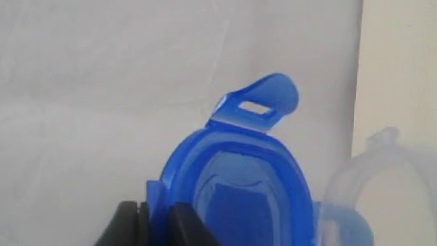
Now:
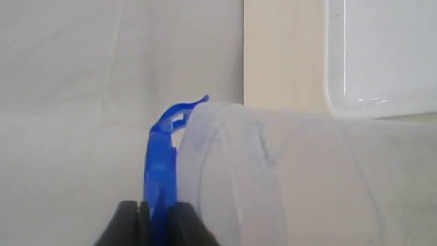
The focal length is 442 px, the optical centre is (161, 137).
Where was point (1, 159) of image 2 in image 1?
[101, 159]
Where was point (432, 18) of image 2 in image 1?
out of view
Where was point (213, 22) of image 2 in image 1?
[325, 36]
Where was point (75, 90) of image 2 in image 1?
[176, 98]
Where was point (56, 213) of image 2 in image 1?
hidden
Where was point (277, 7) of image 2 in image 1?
[406, 25]
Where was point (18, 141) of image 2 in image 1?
[118, 143]
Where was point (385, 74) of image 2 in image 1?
out of view
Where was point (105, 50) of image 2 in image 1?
[210, 59]
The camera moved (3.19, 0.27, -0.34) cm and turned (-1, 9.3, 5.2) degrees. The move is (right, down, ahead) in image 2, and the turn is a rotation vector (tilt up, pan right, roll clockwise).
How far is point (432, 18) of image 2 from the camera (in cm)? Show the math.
Same point in image 1: out of view, so can't triangulate
Depth ≈ 26.5 cm
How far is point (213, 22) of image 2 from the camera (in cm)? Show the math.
Same point in image 1: (325, 36)
Lens distortion: small
Corrected for the turn = (325, 36) rotated by (1, -9.3, -5.2) degrees = (238, 22)
Disparity in x = 238 − 213 = 25 px
Pixels from centre = 238 − 161 = 77 px
Depth = (focal length × move right − pixels from centre × move ahead) ÷ disparity = (442 × 3.19 − 77 × (-0.34)) ÷ 25 = (1409.98 − (-26.18)) ÷ 25 = 1436.16 ÷ 25 = 57.4 cm
